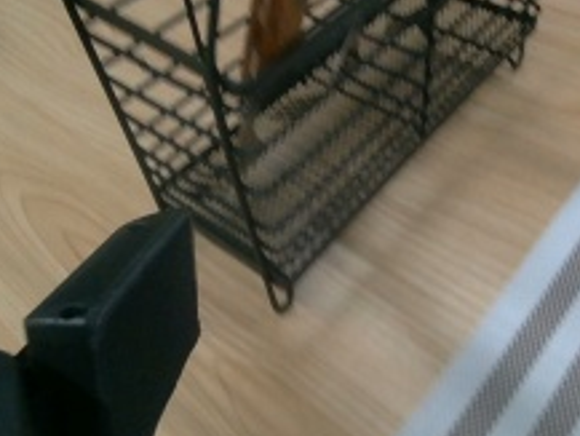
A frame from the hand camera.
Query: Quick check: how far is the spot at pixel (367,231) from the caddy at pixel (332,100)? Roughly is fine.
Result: 9 cm
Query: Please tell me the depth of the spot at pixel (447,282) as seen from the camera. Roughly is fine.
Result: 24 cm
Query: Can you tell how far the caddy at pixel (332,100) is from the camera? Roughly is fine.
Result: 32 cm
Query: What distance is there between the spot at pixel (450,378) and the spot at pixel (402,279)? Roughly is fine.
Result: 5 cm
